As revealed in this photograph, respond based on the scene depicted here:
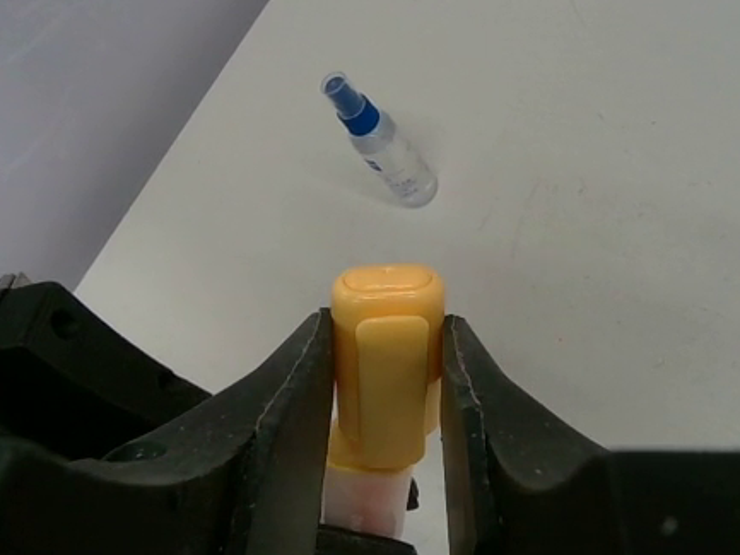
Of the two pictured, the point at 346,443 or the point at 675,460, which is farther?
the point at 346,443

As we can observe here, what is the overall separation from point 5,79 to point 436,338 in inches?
22.23

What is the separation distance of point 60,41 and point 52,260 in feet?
0.662

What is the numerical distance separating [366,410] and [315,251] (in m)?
0.380

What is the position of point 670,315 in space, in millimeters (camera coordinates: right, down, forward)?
(177, 22, 383)

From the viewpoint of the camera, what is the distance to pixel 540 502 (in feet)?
0.141

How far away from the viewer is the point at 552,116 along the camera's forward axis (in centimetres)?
47.3

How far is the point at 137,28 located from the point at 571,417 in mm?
525

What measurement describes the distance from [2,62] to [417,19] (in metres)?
0.347

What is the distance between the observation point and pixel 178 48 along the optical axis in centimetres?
67.4

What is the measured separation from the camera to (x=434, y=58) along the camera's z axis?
546 mm

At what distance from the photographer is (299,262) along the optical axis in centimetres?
52.7

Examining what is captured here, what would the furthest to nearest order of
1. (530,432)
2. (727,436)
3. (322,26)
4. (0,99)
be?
(322,26)
(0,99)
(727,436)
(530,432)

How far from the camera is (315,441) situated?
0.113 metres

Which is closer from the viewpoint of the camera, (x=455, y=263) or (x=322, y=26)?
(x=455, y=263)

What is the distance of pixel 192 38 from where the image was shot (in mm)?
681

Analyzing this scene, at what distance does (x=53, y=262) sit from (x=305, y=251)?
0.926 feet

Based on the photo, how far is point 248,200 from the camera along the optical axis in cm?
57.9

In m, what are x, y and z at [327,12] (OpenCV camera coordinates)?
(-0.040, -0.251, 0.631)

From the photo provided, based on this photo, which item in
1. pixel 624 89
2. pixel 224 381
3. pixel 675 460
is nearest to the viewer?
pixel 675 460

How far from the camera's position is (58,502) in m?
0.040

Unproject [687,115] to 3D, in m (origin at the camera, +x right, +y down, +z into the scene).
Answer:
(0.210, -0.107, 0.425)

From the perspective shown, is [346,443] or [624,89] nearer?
[346,443]
